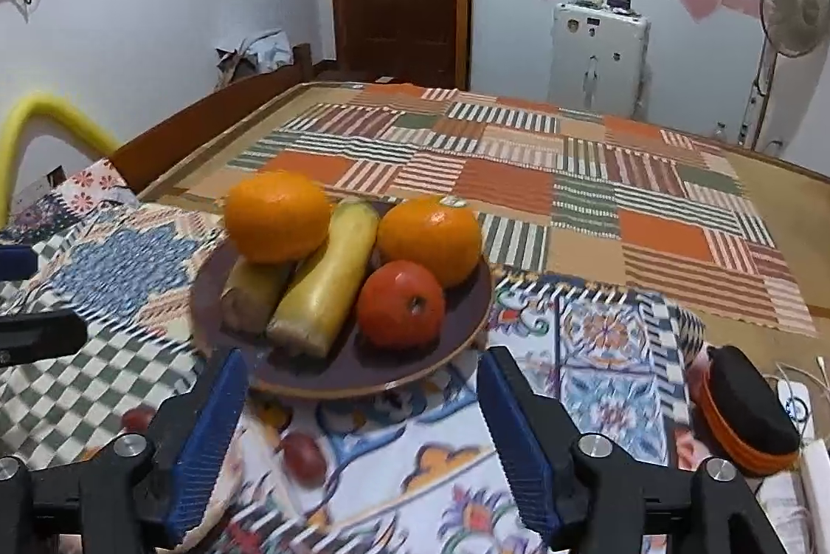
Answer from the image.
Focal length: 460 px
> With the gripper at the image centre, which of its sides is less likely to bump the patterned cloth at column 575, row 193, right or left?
left
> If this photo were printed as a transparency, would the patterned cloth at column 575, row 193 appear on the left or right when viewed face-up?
right
